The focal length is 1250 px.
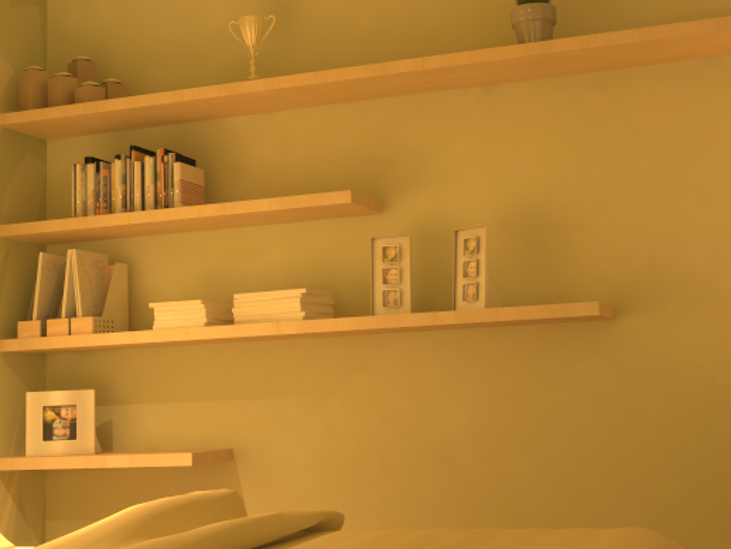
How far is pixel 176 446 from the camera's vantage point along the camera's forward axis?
4.43m

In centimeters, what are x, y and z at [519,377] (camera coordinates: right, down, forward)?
(49, 33, 404)

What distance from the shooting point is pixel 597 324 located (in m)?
3.96

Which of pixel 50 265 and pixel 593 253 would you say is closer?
pixel 593 253

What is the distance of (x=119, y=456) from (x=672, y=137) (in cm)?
206

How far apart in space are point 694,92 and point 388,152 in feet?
3.38

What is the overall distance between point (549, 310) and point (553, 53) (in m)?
0.78

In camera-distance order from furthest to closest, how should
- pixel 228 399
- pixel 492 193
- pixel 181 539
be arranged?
pixel 228 399, pixel 492 193, pixel 181 539

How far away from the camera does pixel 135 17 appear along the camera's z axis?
4.64 m

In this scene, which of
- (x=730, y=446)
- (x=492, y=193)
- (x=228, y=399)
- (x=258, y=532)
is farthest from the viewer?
(x=228, y=399)

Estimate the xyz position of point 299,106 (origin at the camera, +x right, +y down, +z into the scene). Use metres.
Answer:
(-0.23, -0.58, 4.34)

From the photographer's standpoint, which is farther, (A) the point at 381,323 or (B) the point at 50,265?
(B) the point at 50,265

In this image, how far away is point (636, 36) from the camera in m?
3.68

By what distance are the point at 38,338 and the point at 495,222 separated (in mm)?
1602

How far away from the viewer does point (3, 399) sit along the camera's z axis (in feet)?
14.4

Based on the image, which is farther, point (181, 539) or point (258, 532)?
point (258, 532)

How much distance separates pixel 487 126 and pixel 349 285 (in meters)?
0.71

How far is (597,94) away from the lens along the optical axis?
4.01 m

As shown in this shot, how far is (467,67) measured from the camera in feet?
12.8

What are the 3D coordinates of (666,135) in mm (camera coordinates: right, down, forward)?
(950, -439, 3929)

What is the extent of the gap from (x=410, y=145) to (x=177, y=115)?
0.85m

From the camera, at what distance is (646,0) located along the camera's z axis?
3.98m

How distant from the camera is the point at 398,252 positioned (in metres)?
4.05
